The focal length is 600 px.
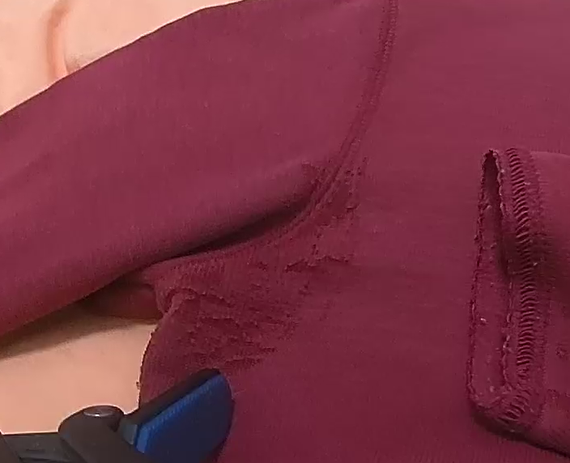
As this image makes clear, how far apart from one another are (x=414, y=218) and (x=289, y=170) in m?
0.045

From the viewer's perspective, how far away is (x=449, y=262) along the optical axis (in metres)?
0.160

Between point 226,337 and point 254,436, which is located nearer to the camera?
point 254,436

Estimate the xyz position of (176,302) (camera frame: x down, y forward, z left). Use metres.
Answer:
(0.020, 0.171, 0.032)

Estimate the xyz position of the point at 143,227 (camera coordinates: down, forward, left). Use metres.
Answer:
(-0.001, 0.188, 0.045)

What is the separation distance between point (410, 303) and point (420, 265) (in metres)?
0.012

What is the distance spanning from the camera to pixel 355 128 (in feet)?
0.667

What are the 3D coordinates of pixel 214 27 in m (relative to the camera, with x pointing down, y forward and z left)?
(-0.086, 0.250, 0.033)

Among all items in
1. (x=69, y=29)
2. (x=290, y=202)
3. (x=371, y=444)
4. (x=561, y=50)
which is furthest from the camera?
(x=69, y=29)

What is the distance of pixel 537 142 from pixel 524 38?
0.210 feet

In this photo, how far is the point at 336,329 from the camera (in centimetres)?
15.8

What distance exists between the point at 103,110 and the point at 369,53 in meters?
0.109

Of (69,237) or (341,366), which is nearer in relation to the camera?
(341,366)

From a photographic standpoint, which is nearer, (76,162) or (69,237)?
(69,237)

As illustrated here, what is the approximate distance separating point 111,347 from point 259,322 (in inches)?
2.01

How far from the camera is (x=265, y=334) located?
6.40 inches

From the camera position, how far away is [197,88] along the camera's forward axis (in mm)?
228

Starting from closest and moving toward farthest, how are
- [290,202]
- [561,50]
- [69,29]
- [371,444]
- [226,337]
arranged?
[371,444] < [226,337] < [290,202] < [561,50] < [69,29]

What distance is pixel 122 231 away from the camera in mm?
188

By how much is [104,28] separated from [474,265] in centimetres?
24.9

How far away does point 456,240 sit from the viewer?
0.164 m

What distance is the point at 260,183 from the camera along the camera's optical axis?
192 mm

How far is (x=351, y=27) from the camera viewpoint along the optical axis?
23.8 cm
